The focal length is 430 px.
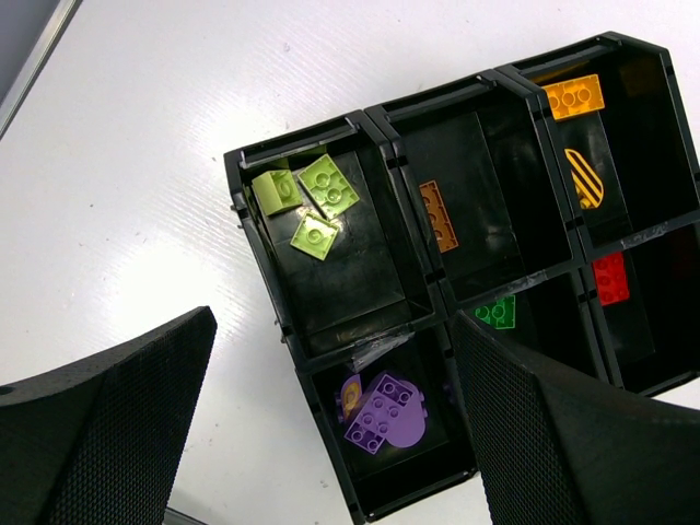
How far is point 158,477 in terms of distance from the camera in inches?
4.32

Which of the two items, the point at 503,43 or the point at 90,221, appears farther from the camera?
the point at 503,43

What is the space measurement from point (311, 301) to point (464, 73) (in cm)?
25.3

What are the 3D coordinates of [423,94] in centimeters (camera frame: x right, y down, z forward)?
(6.2, -14.1, 35.2)

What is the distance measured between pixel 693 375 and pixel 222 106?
50.5cm

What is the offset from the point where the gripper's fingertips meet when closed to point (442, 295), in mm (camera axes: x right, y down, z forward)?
(77, 5, 174)

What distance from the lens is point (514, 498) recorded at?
0.09m

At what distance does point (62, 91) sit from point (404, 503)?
46.0 cm

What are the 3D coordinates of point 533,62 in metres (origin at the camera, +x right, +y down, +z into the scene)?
(0.159, -0.174, 0.364)

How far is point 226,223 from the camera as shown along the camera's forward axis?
14.82 inches

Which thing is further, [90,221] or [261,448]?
[261,448]

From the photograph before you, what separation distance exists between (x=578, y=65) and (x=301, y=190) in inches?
10.52

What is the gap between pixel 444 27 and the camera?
1.271 feet

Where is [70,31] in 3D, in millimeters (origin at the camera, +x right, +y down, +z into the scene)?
(-228, -192, 347)

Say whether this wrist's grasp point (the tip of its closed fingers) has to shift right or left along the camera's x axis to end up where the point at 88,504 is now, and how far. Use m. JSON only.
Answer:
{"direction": "left", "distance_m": 0.045}

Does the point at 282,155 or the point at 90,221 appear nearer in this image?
the point at 282,155

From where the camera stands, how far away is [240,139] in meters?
0.37

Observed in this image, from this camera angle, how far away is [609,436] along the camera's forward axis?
0.06 metres

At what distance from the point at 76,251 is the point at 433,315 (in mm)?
303

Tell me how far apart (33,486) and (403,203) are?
274 mm

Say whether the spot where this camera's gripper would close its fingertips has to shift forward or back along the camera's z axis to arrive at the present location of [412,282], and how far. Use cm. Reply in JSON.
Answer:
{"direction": "forward", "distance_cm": 20.4}

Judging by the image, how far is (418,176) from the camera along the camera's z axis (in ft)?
1.29

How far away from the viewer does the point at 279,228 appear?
1.239ft

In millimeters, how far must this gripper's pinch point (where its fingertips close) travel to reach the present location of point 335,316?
242

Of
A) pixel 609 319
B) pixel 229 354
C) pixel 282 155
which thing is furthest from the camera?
pixel 609 319

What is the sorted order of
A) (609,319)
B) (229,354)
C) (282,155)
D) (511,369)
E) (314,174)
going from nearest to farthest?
(511,369) < (282,155) < (314,174) < (229,354) < (609,319)

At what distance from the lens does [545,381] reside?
0.277 feet
